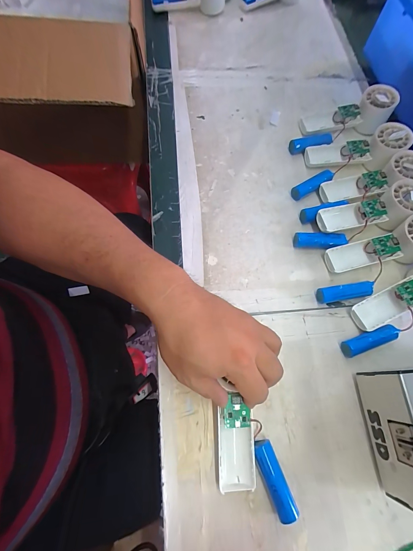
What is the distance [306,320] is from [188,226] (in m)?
0.215

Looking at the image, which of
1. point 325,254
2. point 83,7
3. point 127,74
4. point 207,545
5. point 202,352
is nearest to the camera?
point 202,352

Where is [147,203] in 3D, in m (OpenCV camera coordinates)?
(-0.275, -0.335, 1.247)

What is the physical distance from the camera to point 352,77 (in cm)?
52.2

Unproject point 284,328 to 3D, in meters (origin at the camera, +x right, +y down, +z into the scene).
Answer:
(0.104, 0.070, 0.334)

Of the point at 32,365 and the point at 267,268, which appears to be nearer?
the point at 32,365

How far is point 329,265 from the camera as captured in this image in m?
0.362

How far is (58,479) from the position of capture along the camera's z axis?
28.7 cm

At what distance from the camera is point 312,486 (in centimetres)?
26.8

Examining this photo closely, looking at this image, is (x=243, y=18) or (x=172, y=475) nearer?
(x=172, y=475)

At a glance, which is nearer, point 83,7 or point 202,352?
point 202,352

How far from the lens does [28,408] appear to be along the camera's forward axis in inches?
10.74

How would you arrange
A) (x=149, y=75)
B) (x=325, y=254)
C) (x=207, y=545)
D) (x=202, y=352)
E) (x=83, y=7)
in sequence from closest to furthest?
(x=202, y=352) < (x=207, y=545) < (x=325, y=254) < (x=149, y=75) < (x=83, y=7)

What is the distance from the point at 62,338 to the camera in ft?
1.105

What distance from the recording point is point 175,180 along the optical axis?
420 mm

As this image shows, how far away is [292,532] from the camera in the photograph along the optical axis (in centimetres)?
25.0

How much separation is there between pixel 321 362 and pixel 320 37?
672 millimetres

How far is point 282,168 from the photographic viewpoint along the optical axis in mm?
438

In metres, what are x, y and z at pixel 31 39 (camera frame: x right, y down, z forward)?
(-0.291, -0.391, 0.459)

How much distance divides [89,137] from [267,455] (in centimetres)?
75.2

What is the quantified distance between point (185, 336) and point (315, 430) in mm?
205

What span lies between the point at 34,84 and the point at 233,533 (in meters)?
0.739

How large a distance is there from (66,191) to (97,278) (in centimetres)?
10.0
